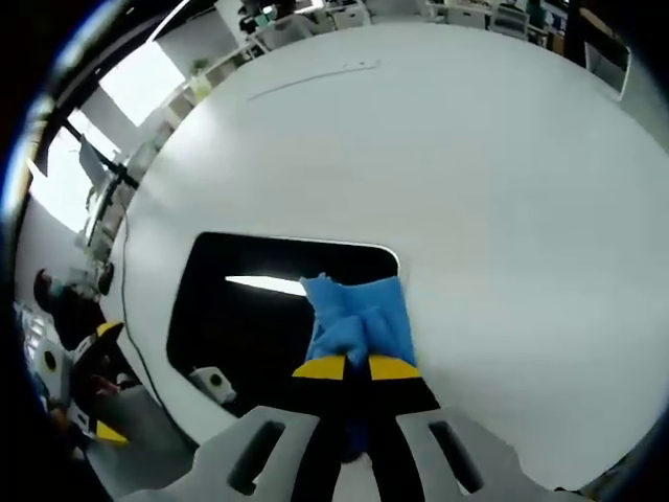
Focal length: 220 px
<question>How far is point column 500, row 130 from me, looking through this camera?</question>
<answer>17.1 centimetres</answer>
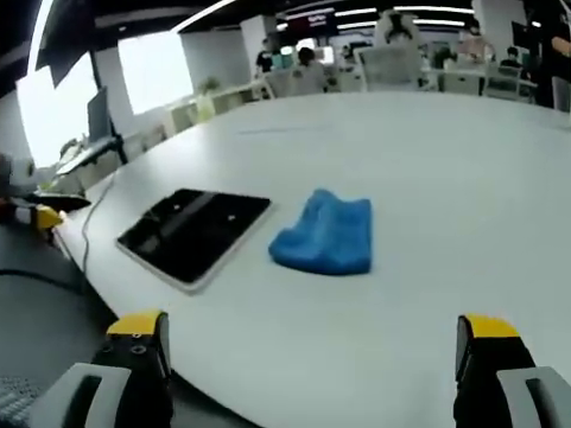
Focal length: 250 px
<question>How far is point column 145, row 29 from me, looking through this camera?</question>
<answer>346.3 centimetres</answer>
